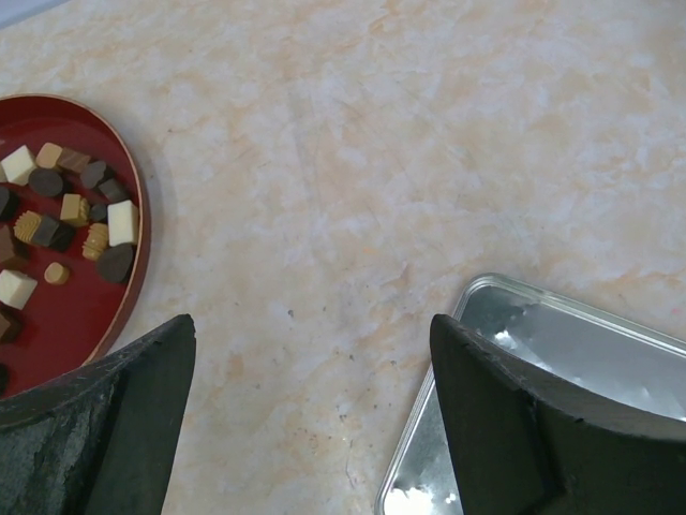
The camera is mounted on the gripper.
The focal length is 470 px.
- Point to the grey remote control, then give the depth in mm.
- No grey remote control in this image
- At which pixel can you see a red plate, and how far away, in mm?
- x=74, y=311, 375 millimeters
- is there a silver tin here
Answer yes or no.
- Yes
- What's the range from the camera to the chocolate @ x=13, y=288? No need to be exact.
- About 374 millimeters
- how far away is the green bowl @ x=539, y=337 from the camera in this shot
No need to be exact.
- Not found
- Depth reading at the spot at pixel x=369, y=204? No need to be exact.
- About 362 millimeters
